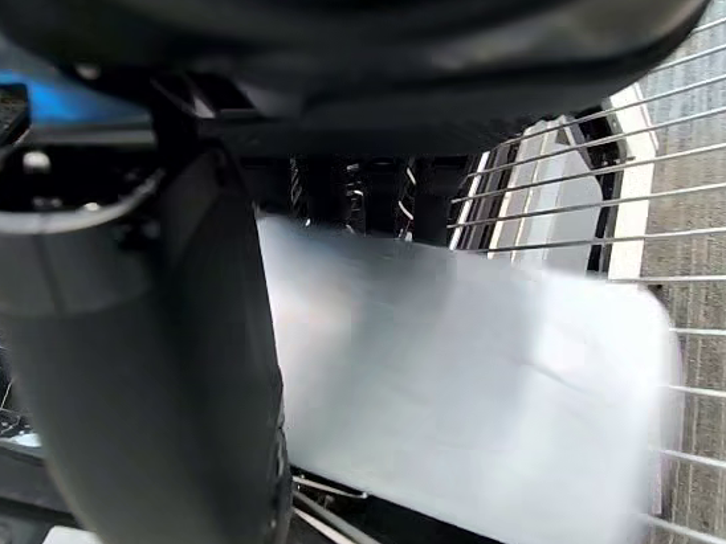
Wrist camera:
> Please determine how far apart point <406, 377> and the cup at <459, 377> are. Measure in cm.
~1.3cm
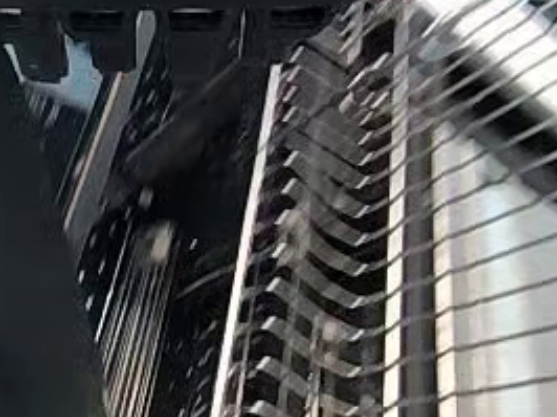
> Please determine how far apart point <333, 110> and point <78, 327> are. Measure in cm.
~38.3cm
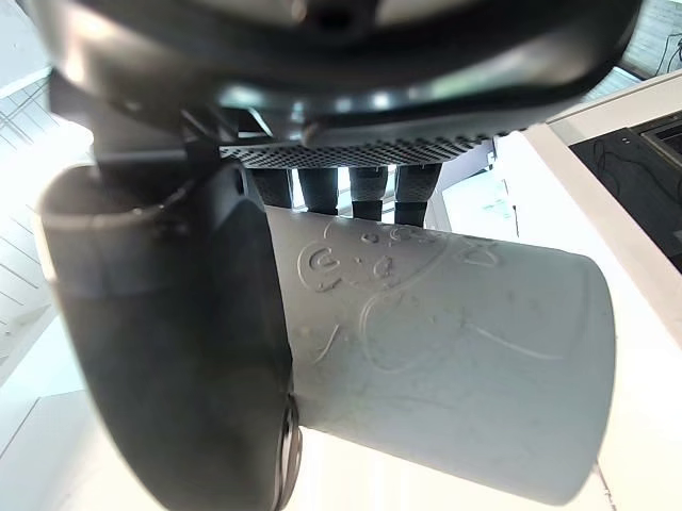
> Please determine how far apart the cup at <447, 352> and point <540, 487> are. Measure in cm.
~3.6cm
